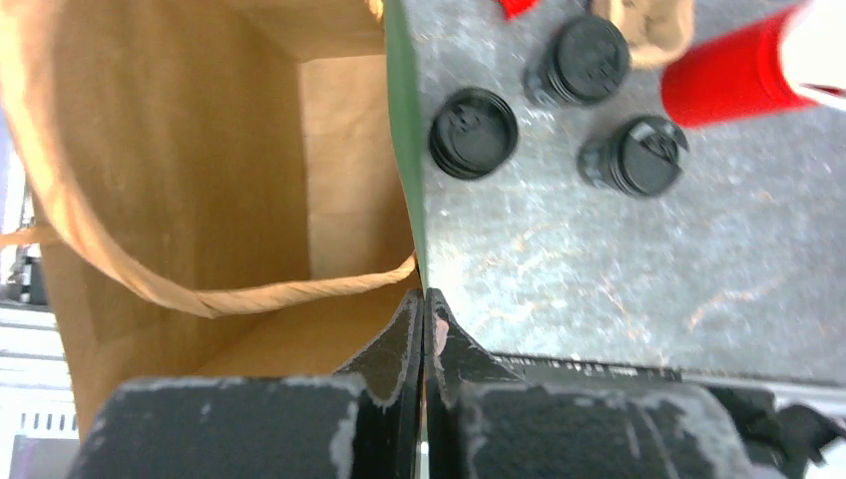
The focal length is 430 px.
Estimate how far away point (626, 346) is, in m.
0.590
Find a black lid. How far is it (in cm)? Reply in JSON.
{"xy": [474, 125], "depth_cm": 46.8}
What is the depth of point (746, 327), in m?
0.637
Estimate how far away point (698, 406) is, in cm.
3.2
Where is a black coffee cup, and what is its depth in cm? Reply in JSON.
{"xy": [630, 162], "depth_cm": 44.4}
